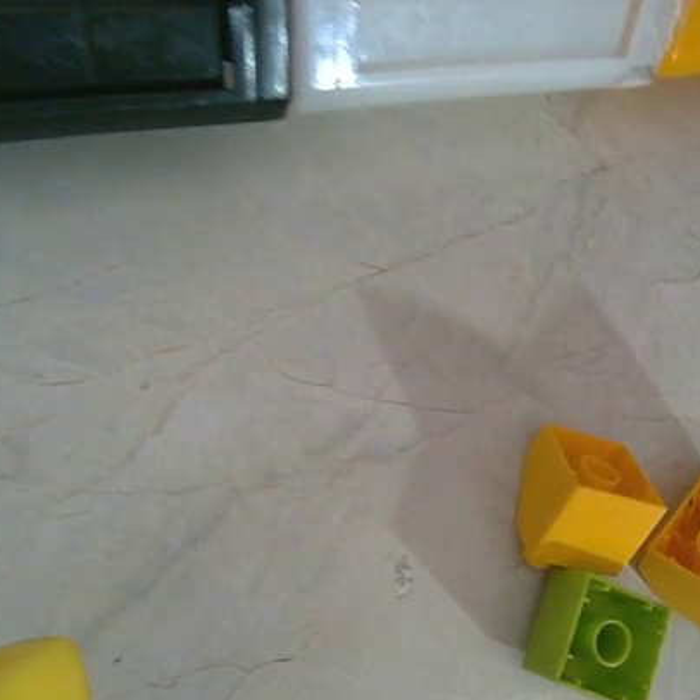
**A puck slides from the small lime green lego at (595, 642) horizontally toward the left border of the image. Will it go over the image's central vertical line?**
yes

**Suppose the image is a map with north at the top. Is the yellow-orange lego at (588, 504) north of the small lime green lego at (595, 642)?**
yes

